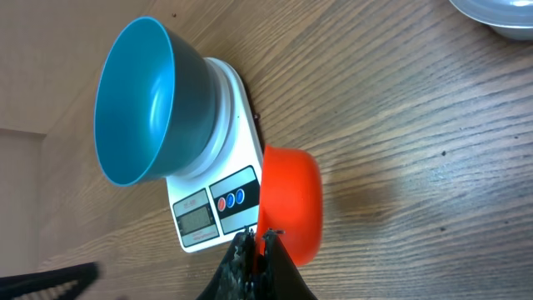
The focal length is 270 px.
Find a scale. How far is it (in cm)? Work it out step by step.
Location: (213, 187)
Edges: (208, 247), (223, 61)
Size in pixels = √((223 − 208)² + (247 − 61)²) = 187 px
Actual size ≈ 20.8 cm
Depth = focal length × actual size ÷ size in pixels = 270 × 20.8 ÷ 187 = 30.0 cm
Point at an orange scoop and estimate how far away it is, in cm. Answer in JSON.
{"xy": [291, 183], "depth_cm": 12.6}
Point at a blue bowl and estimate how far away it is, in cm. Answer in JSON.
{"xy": [154, 107], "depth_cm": 34.2}
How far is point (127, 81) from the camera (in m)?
0.32
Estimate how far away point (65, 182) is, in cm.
67.6
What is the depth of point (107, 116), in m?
0.32
